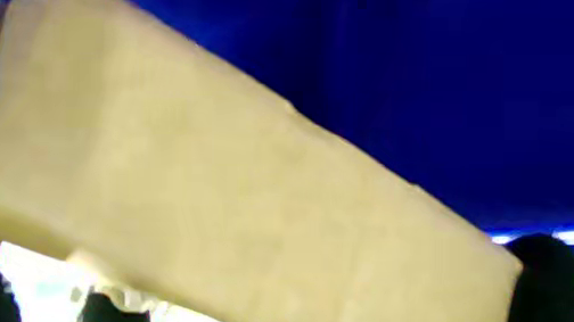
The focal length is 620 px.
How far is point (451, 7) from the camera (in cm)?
22.1
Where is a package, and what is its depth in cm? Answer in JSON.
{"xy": [134, 157], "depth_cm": 7.6}
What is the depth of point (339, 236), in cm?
9.1
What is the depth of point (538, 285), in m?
0.111
